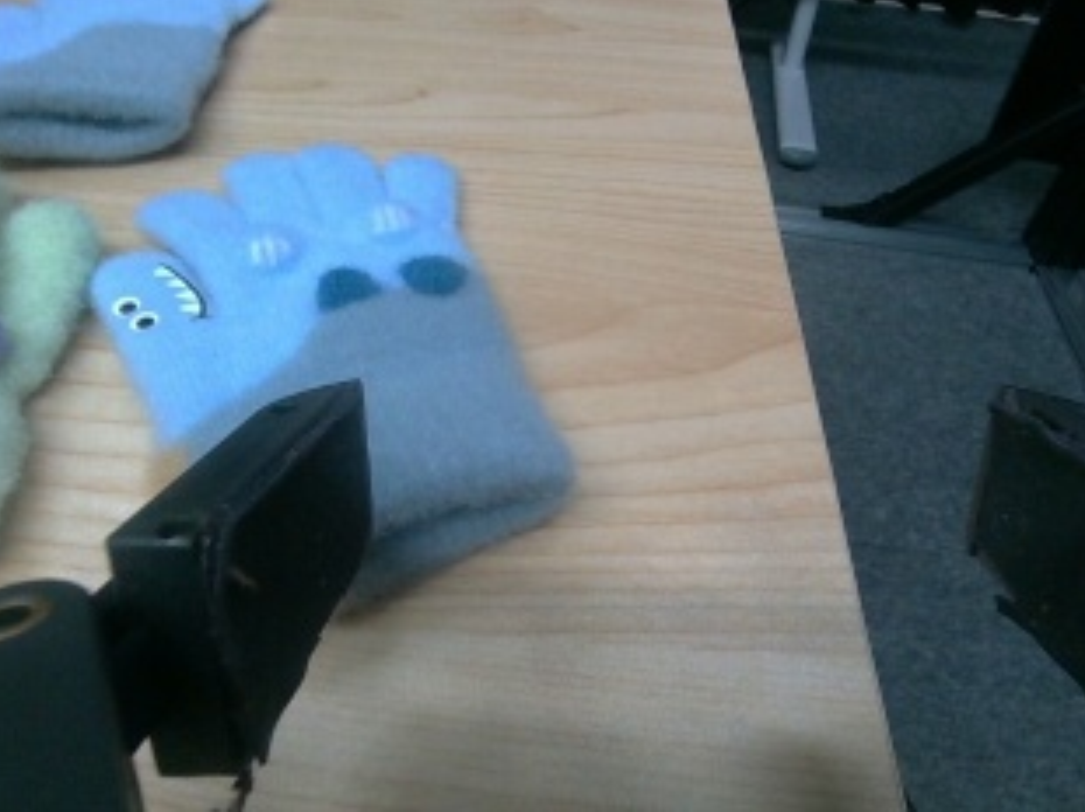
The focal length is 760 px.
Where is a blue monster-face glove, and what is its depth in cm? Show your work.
Location: (341, 323)
Opposite edges: (166, 445), (490, 296)
Apparent size = √((490 − 166)² + (445 − 296)²) = 357 px
Actual size ≈ 6.7 cm
Distance = focal length × actual size / apparent size = 760 × 6.7 / 357 = 14.3 cm
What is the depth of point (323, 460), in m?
0.082
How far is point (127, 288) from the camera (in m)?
0.161
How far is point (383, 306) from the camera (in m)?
0.153
